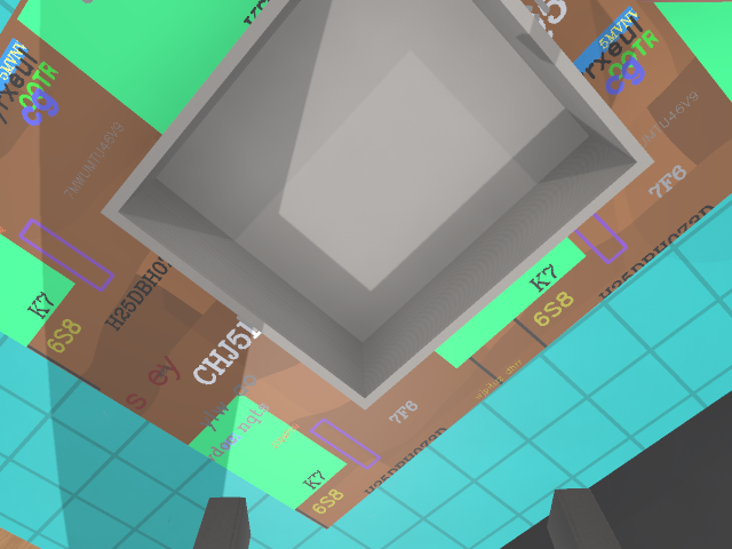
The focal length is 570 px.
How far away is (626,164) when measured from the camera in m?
0.220

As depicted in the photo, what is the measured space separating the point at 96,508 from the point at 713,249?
15.04 inches

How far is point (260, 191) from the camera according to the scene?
0.868ft

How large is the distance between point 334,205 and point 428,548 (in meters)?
0.245

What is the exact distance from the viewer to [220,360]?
30.8 centimetres

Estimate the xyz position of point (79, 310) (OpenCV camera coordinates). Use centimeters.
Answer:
(-14.7, 1.9, 29.2)

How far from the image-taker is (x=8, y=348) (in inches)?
11.84

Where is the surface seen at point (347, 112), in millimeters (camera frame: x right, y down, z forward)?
(-8, -71, 250)

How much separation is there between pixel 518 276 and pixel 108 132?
190 millimetres

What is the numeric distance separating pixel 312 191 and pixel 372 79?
57mm

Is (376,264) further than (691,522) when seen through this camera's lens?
No

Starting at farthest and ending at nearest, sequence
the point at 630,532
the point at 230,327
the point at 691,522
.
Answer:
the point at 630,532, the point at 691,522, the point at 230,327

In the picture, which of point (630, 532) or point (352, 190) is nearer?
point (352, 190)

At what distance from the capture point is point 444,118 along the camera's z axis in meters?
0.253

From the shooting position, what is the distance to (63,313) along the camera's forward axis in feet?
0.960

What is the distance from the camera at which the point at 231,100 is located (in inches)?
9.72

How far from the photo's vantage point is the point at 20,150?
25.6 cm
